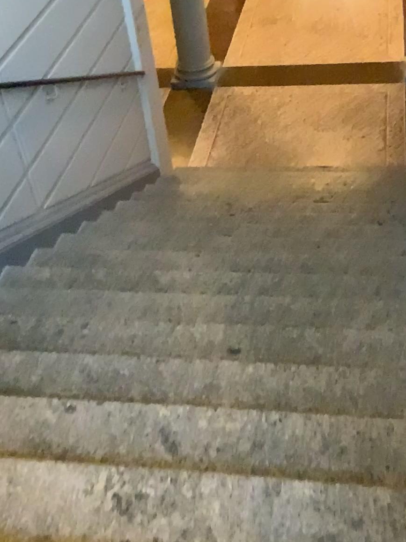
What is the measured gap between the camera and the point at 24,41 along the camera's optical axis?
4169mm

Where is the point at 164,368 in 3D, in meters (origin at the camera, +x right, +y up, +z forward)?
(-0.14, -0.35, 2.68)

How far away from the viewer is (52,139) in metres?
4.55

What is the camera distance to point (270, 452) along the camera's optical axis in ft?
6.89

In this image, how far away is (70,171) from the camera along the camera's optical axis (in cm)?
484

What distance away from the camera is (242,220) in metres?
4.81

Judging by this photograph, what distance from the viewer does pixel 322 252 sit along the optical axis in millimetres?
4019

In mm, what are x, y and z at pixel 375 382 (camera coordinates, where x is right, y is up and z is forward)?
(587, -378, 2520)

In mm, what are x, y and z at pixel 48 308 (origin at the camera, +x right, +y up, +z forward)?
(-686, -166, 3340)

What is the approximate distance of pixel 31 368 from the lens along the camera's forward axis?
2.73 meters

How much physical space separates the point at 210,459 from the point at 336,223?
9.01 ft

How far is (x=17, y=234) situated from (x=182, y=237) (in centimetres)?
95

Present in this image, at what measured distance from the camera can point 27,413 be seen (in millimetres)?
2393

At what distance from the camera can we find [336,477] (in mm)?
1951
